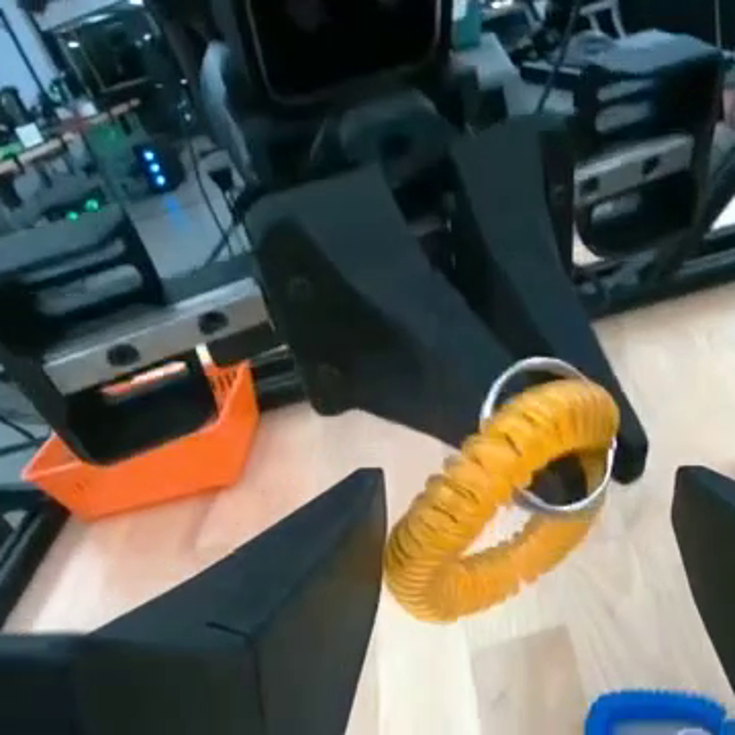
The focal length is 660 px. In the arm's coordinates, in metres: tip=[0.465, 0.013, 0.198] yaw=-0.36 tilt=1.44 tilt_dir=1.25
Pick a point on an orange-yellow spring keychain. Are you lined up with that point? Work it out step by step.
Orange-yellow spring keychain: at (560, 419)
Spot straight below the gripper: (523, 489)
Offset right in the picture ≈ 0.009 m
Offset up in the picture ≈ -0.005 m (measured in the arm's xy plane; from this camera angle, the point appears above the landing spot)
Picture right, in the arm's axes = (cos(yaw), sin(yaw)) = (cos(-0.36), sin(-0.36)) = (0.936, -0.352)
Picture up, in the arm's axes = (-sin(yaw), cos(yaw)) = (0.352, 0.936)
Move = offset right × picture right + offset up × picture up = 0.009 × (0.936, -0.352) + (-0.005) × (0.352, 0.936) = (0.007, -0.008) m
Target = tip + move = (0.465, 0.013) + (0.007, -0.008) = (0.472, 0.005) m
Length of the move = √(0.007² + (-0.008)²) = 0.011 m
Lined up (within 0.02 m)? 0.011 < 0.02, so yes
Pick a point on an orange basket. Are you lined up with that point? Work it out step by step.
Orange basket: at (192, 466)
Spot straight below the gripper: (523, 489)
Offset right in the picture ≈ -0.254 m
Offset up in the picture ≈ 0.297 m
Picture right, in the arm's axes = (cos(yaw), sin(yaw)) = (cos(-0.36), sin(-0.36)) = (0.936, -0.352)
Picture up, in the arm's axes = (-sin(yaw), cos(yaw)) = (0.352, 0.936)
Move = offset right × picture right + offset up × picture up = -0.254 × (0.936, -0.352) + 0.297 × (0.352, 0.936) = (-0.133, 0.367) m
Target = tip + move = (0.465, 0.013) + (-0.133, 0.367) = (0.332, 0.380) m
Length of the move = √((-0.133)² + 0.367²) = 0.390 m
Lined up (within 0.02 m)? 0.390 ≥ 0.02, so no
